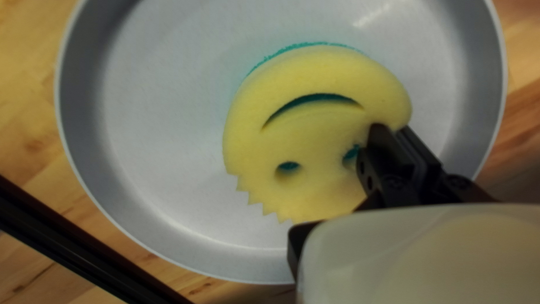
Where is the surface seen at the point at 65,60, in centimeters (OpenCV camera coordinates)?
(-9.9, -4.3, 14.6)

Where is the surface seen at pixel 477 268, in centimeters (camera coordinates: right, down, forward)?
(4.4, 2.5, 6.3)

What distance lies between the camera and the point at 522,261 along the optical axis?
64 millimetres

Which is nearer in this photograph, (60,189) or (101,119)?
(101,119)

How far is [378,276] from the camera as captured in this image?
0.206 ft

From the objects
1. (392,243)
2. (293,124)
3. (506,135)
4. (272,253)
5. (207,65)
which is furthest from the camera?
(272,253)

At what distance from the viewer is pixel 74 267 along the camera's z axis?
231mm

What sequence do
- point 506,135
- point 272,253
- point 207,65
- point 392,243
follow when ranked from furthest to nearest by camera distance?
point 272,253, point 506,135, point 207,65, point 392,243

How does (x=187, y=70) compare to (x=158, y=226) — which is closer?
(x=187, y=70)

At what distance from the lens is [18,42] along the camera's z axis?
163 mm

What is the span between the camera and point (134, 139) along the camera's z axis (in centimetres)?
19.2

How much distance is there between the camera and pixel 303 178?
169 millimetres

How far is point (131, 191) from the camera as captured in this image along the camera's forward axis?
210mm

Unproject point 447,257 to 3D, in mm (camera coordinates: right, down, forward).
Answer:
(39, 24, 65)

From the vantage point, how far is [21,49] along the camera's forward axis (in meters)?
0.17

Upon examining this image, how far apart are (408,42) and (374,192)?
0.328 ft

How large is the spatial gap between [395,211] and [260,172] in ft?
0.31

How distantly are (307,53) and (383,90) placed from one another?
1.55 inches

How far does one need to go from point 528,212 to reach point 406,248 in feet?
0.12

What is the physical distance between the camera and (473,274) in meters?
0.06

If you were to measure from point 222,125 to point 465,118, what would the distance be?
151 millimetres

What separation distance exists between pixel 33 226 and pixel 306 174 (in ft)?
0.65
